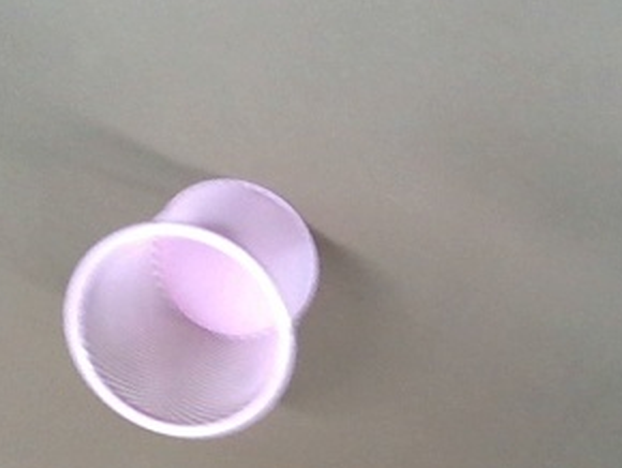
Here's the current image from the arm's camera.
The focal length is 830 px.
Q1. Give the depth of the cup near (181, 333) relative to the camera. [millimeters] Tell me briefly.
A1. Approximately 398 mm.

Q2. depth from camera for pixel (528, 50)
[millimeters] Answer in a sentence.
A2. Its depth is about 362 mm.

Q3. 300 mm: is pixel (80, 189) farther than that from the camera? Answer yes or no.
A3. yes

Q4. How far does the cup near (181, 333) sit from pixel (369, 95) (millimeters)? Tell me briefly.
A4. approx 141 mm

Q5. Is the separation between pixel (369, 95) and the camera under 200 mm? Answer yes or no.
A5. no

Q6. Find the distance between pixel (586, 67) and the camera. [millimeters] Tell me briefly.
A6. Maybe 360 mm.

